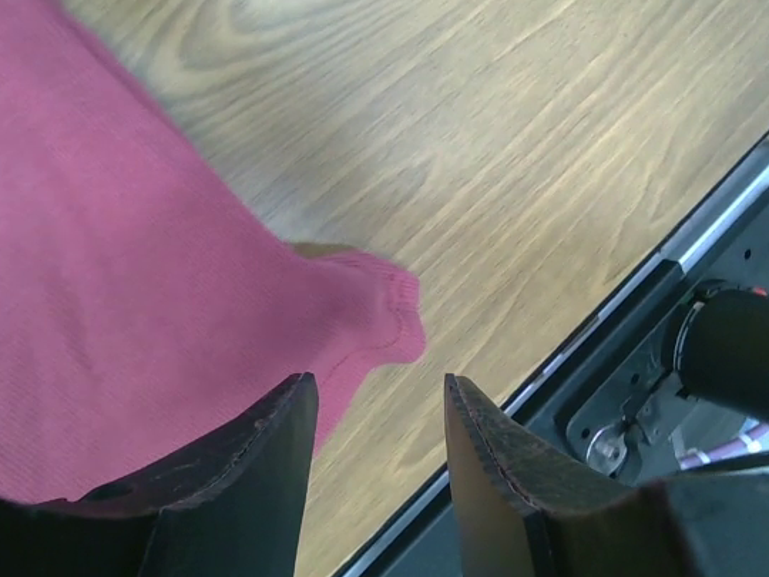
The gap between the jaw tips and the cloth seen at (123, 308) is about 89 mm.
